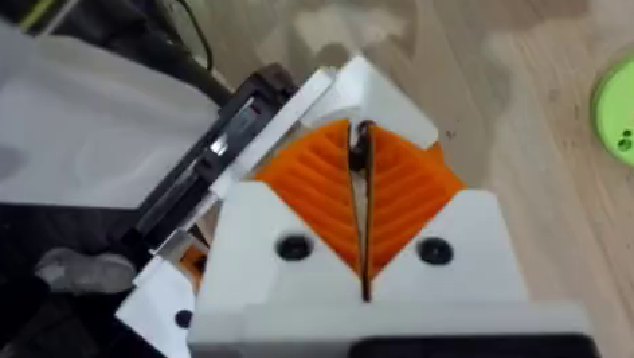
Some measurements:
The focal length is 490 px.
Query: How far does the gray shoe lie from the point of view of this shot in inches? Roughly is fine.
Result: 57
